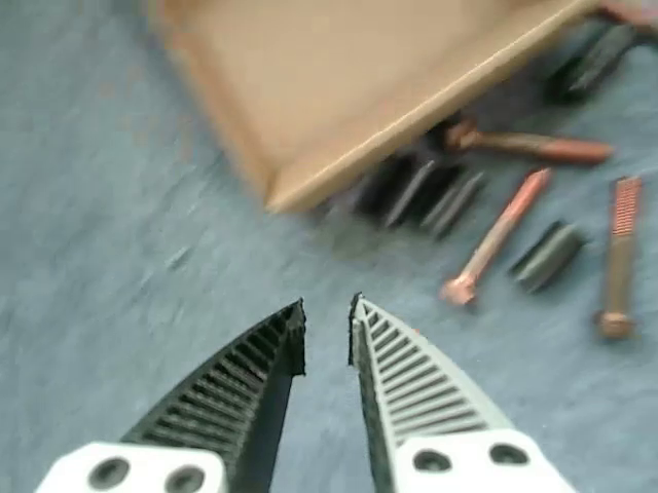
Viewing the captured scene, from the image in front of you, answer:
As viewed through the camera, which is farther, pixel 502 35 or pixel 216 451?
pixel 502 35

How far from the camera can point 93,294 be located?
27.6 centimetres

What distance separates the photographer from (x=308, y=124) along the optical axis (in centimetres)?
24.2

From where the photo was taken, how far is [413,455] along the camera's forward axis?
74 millimetres

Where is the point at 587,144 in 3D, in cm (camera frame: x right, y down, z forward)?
(12.1, -4.8, 21.7)

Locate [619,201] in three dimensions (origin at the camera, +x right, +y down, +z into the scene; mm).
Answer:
(136, -21, 217)

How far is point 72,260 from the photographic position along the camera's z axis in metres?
0.278

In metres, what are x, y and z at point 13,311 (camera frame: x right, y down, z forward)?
(-0.195, 0.040, 0.288)

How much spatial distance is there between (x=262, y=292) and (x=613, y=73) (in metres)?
0.204

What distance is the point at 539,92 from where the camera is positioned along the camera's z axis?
22.4 centimetres

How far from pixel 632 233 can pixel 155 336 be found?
9.97 inches

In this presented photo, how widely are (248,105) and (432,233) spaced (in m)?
0.118

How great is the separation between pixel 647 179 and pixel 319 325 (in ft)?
0.571

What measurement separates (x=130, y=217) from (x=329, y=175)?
5.49 inches

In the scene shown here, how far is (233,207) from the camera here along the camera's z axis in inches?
10.11

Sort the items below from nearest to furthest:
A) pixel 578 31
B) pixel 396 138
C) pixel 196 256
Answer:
pixel 396 138
pixel 578 31
pixel 196 256

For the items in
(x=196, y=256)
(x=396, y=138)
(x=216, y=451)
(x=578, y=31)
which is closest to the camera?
(x=216, y=451)

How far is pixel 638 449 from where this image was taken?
224mm

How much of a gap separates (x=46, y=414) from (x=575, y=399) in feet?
0.992

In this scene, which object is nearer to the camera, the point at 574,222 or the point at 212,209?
the point at 574,222

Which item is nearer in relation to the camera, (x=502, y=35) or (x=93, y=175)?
(x=502, y=35)

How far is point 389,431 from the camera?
3.22 inches

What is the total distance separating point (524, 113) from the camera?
0.226 meters
